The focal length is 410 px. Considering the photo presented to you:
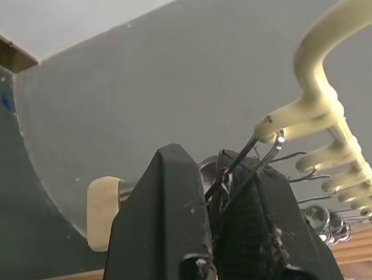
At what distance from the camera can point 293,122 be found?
9.2cm

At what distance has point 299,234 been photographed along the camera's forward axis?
6.9cm

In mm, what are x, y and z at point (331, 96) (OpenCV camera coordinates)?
(31, -9, 88)

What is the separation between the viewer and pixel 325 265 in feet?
0.213

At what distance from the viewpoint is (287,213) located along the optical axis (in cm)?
7.2

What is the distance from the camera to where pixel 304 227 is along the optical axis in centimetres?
7.0

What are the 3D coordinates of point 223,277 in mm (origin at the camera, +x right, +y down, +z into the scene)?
(7, 25, 76)

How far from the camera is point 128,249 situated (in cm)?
6.5

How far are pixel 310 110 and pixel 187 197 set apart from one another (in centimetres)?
3.6

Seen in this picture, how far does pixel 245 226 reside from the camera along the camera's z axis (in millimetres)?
74

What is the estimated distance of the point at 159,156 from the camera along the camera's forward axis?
7.9cm

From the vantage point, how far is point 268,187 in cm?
7.6

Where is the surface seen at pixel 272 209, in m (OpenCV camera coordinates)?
(0.015, 0.012, 0.072)
